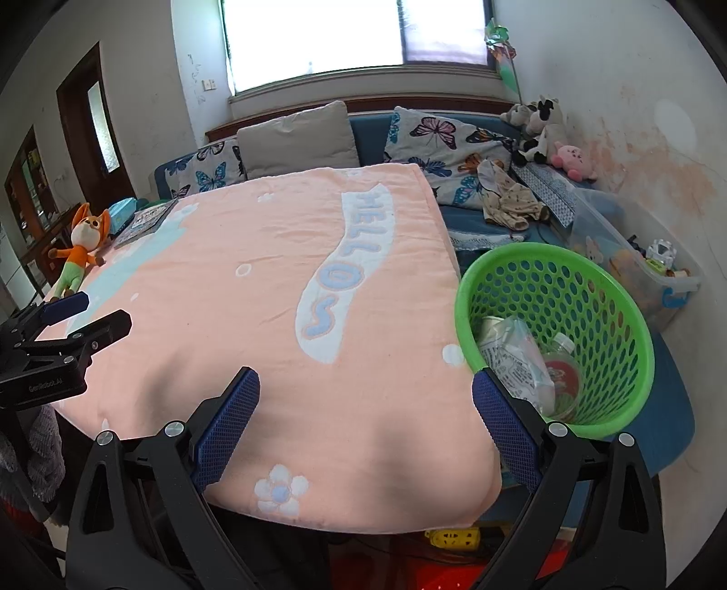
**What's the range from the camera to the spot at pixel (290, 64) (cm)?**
154.1 cm

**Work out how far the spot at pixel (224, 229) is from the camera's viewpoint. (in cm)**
48.1 cm

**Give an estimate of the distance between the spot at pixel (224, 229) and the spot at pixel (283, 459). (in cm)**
44.2 cm

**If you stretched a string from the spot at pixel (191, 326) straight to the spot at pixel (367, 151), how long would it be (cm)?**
120.9 cm

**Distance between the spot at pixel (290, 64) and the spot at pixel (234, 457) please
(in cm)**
235.2 cm

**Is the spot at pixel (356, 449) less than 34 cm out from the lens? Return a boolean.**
true

